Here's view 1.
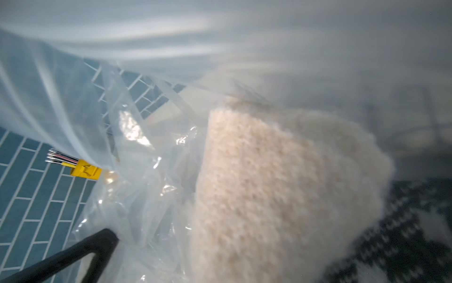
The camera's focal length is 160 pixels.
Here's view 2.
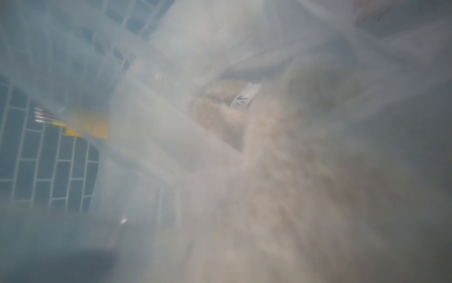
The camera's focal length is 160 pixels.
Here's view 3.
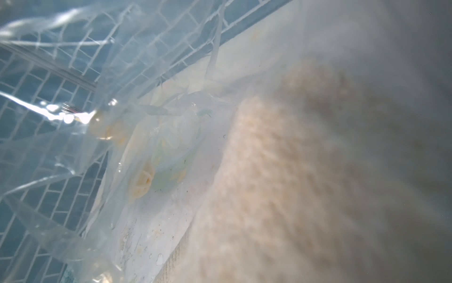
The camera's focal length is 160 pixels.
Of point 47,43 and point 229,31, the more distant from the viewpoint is point 47,43.
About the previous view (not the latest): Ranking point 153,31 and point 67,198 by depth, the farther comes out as point 67,198.
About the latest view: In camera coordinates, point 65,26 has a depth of 50.3 cm.
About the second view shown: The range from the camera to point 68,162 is 60.5 cm.
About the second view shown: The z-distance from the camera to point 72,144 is 62.0 cm.
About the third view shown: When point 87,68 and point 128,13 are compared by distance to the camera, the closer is point 128,13.
